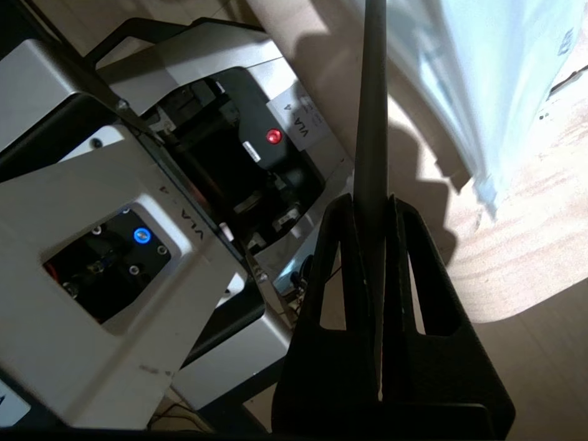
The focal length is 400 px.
Query: i need the depth for pixel (28, 218)
Measure in millimetres.
Result: approx. 233 mm
Query: Is pixel (213, 322) farther from the camera than pixel (471, 163)? (yes/no)
Result: yes
Query: Now find how far pixel (130, 242) is from pixel (213, 322). Measure in millimetres.
Result: approx. 118 mm
Query: If you measured straight from pixel (519, 256) to pixel (69, 374) with a ruler, what would you get in millimetres?
Result: approx. 245 mm
Query: From this vantage point, how far off is pixel (130, 242) in millimetres?
Result: approx. 430 mm
